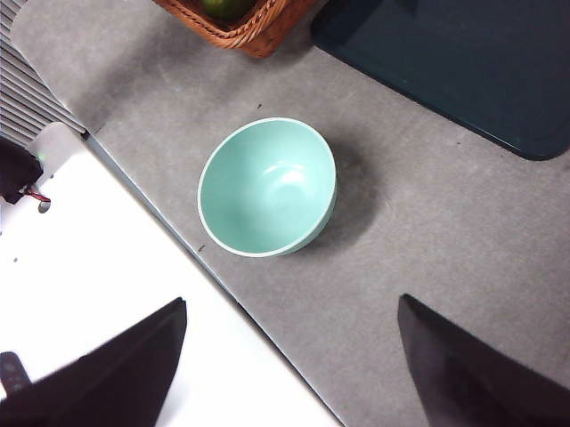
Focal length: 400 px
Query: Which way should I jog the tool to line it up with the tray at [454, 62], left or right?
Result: right
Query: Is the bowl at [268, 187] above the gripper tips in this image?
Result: yes
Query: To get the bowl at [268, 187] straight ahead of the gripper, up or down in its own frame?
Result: down
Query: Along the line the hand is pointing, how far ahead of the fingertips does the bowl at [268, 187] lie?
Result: 26 cm
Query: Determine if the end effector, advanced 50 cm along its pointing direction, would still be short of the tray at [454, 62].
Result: no
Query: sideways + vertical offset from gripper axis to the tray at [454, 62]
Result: 14 cm to the right, 7 cm up
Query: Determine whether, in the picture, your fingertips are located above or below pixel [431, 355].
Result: above
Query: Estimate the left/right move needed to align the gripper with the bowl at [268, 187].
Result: 2 cm to the left
